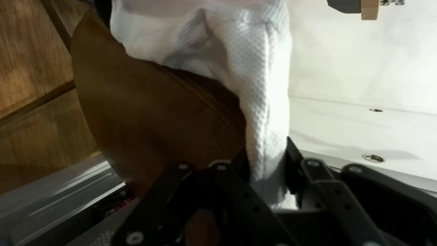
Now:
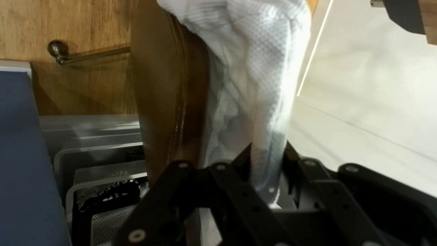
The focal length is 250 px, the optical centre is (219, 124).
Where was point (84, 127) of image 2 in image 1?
[28, 201]
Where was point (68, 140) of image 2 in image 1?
[16, 224]
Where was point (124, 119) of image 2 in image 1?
[72, 172]
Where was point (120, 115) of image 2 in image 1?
[66, 170]
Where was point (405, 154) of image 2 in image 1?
[340, 109]
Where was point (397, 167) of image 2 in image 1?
[343, 123]
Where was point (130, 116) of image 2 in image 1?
[78, 165]
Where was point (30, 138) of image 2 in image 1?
out of view
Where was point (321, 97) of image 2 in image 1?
hidden
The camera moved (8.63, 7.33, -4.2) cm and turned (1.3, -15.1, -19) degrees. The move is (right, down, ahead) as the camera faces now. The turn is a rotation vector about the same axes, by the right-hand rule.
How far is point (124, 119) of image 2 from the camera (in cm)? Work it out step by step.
Same point in image 1: (72, 172)
Lens distortion: small
With the camera's turn undone = (72, 172) rotated by (-1.3, 15.1, 19) degrees = (142, 137)
Shift in x = 142 - 124 = 18 px
Pixels from centre = 142 - 219 = -77 px
Depth = (focal length * move right - pixels from centre * move ahead) / shift = (250 * 8.63 - (-77) * (-4.2)) / 18 = (2157.5 - 323.4) / 18 = 1834.1 / 18 = 101.9 cm
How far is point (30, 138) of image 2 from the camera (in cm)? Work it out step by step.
Same point in image 1: out of view, so can't triangulate
Estimated depth ~ 42.6 cm
